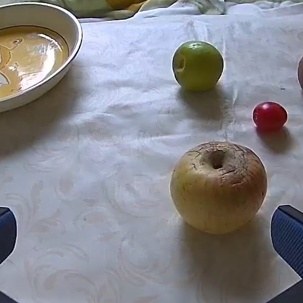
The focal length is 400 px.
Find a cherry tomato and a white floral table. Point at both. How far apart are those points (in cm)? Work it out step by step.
Cherry tomato: pixel (270, 116), depth ≈ 35.9 cm
White floral table: pixel (89, 174), depth ≈ 34.4 cm
Difference in the image plane ≈ 17.3 cm
Depth difference = 35.9 - 34.4 = 1.5 cm
Total distance = sqrt(difference in the image plane^2 + depth difference^2) = sqrt(17.3^2 + 1.5^2) = 17.4 cm
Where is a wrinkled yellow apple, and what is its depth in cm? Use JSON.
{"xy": [217, 186], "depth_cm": 26.3}
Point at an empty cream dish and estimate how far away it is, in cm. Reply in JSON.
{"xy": [1, 64], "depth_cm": 44.9}
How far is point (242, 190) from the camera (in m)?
0.261
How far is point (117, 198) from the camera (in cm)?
32.5
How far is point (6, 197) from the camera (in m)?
0.328
